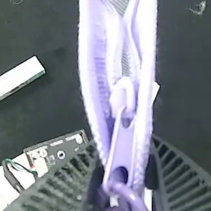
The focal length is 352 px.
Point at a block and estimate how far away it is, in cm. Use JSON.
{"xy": [10, 79], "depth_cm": 31.8}
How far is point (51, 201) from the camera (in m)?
0.095
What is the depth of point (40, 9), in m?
0.349
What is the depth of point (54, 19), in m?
0.349
